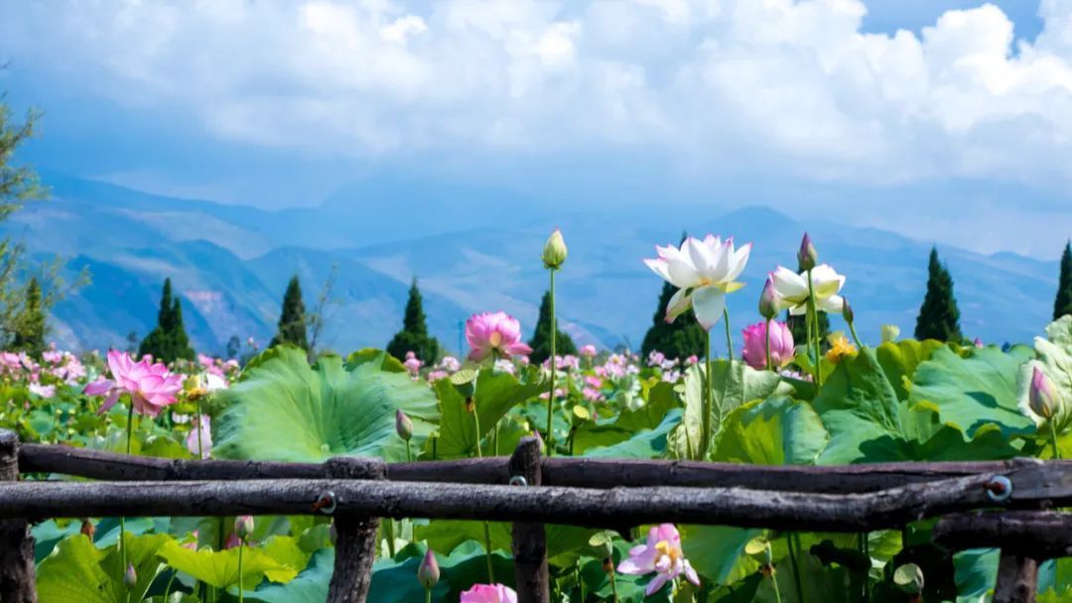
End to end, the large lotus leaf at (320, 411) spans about 0.47 metres.
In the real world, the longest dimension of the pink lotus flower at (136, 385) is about 0.21 metres.
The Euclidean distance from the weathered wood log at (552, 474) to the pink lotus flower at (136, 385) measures 1.14 metres.
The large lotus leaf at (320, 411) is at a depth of 3.82 metres.
